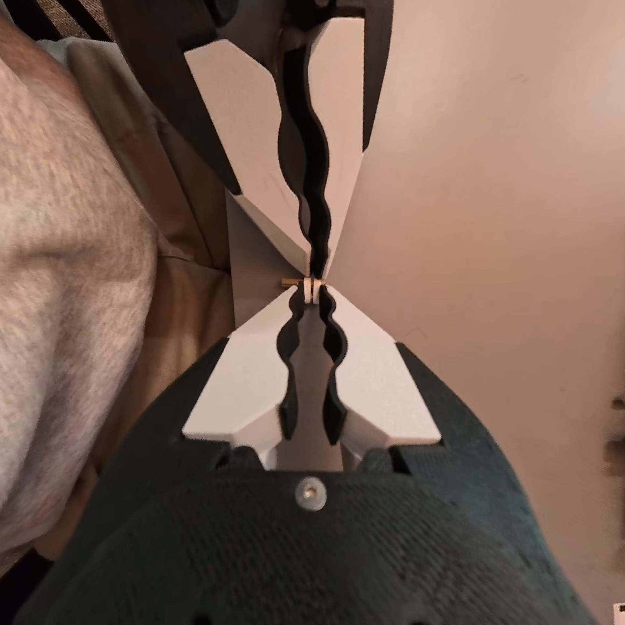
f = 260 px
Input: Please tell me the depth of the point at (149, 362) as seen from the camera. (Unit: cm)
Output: approx. 18.3 cm
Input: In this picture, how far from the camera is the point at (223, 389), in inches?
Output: approx. 3.0 in
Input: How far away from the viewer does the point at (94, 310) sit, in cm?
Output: approx. 13.6 cm
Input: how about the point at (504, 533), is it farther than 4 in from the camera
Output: no
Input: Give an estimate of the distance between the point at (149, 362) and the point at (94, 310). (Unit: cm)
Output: approx. 5.9 cm
